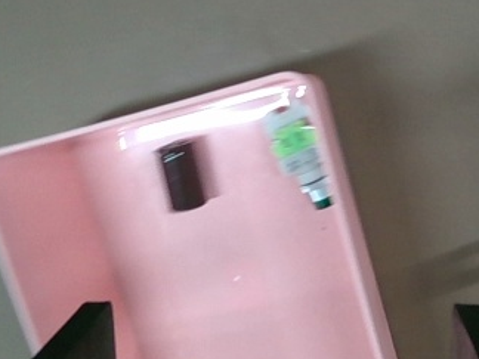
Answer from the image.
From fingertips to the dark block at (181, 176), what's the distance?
30.0 centimeters
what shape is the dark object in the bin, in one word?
cylindrical
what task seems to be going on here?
picking small items from a bin
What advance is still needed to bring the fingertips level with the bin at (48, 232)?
26.7 centimeters
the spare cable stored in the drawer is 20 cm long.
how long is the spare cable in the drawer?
20 cm
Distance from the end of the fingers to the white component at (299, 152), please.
25.8 centimeters
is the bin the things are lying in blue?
no, the bin is pink.
